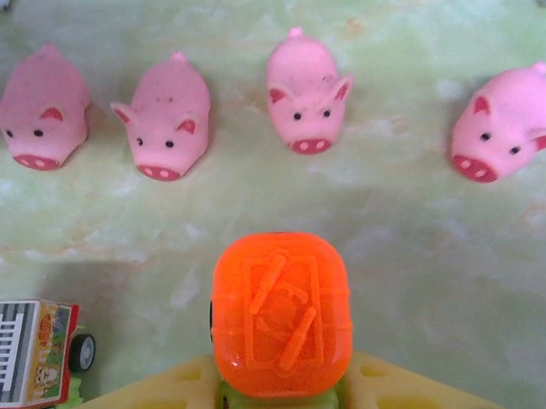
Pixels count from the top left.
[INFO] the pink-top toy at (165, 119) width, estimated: 39 mm
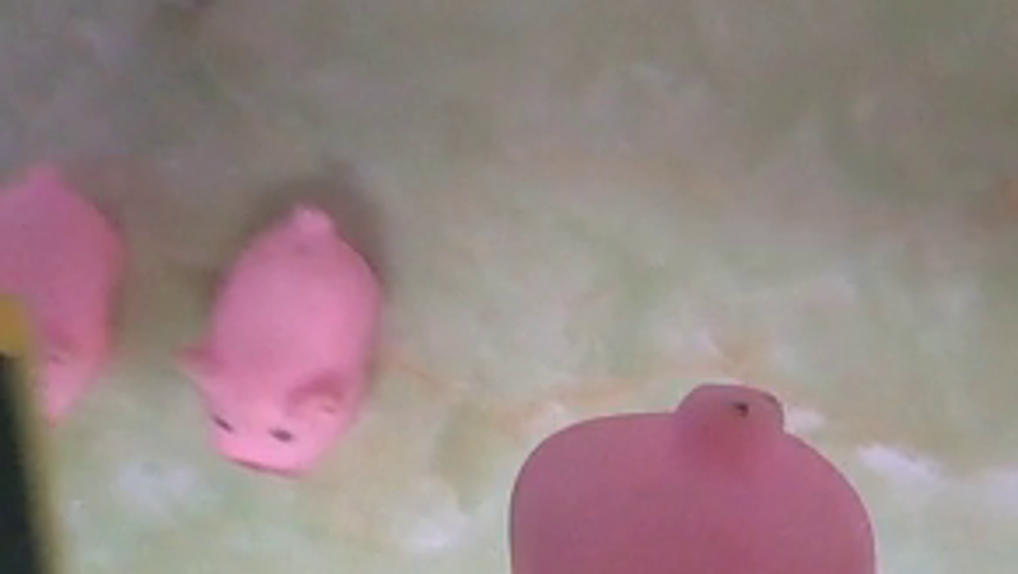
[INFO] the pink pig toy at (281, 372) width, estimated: 32 mm
